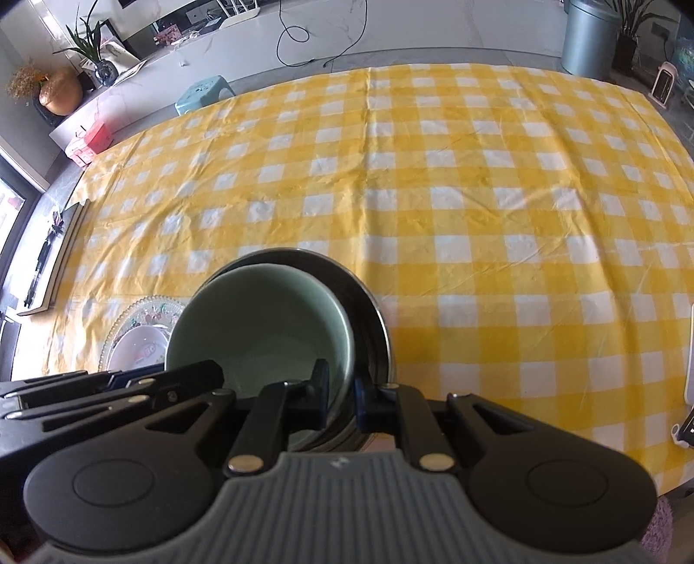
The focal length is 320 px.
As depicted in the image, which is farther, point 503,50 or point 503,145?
point 503,50

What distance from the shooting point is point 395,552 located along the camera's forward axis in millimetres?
35

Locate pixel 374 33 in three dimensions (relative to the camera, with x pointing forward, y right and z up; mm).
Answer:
(1066, 144, 1116)

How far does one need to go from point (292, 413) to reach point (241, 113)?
1.570ft

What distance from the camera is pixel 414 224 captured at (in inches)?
11.03

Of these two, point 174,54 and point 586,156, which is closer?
point 586,156

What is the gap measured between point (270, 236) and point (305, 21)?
1.318 meters

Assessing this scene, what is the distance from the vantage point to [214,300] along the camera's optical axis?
6.03 inches

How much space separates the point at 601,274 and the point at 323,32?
143.6cm

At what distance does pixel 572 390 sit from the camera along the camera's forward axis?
194 millimetres

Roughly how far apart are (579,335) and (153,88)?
1954 millimetres

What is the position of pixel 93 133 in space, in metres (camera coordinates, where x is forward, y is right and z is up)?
(1.314, -1.456, 0.937)

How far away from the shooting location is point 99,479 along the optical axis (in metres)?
0.041

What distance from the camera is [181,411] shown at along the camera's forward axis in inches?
2.95

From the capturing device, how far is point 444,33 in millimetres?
1017

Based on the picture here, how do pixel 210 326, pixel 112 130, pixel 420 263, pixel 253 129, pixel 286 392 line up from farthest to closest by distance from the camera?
pixel 112 130 > pixel 253 129 > pixel 420 263 > pixel 210 326 > pixel 286 392

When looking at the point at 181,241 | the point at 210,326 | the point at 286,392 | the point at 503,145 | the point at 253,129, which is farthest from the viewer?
the point at 253,129

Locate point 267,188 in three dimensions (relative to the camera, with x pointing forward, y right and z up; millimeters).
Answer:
(338, -81, 115)

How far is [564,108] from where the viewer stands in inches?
12.19

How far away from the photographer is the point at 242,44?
110.6 cm

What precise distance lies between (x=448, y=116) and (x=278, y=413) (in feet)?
1.240

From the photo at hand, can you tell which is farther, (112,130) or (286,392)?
(112,130)

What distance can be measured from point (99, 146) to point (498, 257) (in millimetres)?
2101
